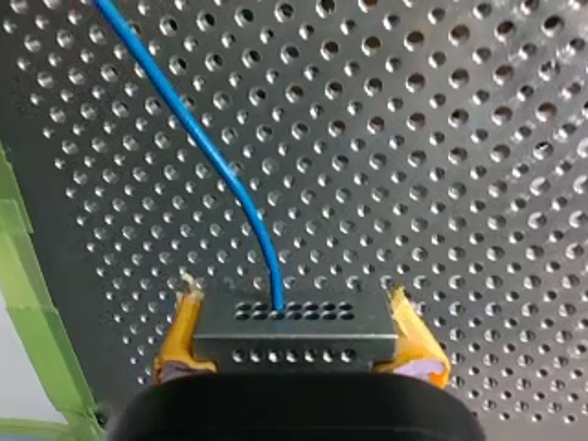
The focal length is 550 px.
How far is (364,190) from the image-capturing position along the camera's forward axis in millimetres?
307

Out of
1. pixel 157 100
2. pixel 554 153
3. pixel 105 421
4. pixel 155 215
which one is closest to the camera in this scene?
pixel 554 153

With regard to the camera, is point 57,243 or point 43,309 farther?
point 43,309

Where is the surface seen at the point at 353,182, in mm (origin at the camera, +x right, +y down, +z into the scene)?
(33, -21, 306)

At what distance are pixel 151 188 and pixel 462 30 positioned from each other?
7.51 inches

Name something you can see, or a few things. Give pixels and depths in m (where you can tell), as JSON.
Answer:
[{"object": "cable", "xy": [210, 151]}, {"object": "grey connector", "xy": [293, 331], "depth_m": 0.109}]

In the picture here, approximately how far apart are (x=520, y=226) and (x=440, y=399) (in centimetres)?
24.1

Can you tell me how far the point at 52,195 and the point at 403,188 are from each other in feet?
0.713

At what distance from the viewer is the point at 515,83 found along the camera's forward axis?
0.872 feet

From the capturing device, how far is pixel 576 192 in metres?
0.286

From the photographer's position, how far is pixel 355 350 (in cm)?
10.9

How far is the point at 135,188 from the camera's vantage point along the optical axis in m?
0.334

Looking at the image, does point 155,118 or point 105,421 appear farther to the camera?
point 105,421

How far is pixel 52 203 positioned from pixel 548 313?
310 millimetres

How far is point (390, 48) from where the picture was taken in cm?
26.8

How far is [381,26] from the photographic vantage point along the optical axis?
26.5 cm

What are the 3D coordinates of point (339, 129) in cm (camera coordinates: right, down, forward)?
(2.4, -4.8, 29.7)

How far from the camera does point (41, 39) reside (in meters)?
0.299
